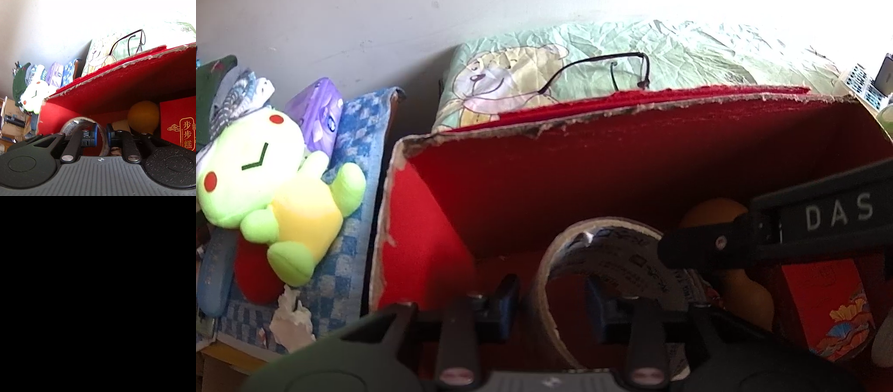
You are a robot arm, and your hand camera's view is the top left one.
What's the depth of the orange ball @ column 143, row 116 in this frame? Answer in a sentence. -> It's about 15.2 centimetres away.
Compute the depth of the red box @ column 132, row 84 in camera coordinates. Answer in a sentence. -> That's 13.9 centimetres.
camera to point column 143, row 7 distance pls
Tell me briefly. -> Roughly 30.1 centimetres.
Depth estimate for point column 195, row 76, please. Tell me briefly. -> Estimated at 9.8 centimetres.
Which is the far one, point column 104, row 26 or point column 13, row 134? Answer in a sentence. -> The farther one is point column 13, row 134.
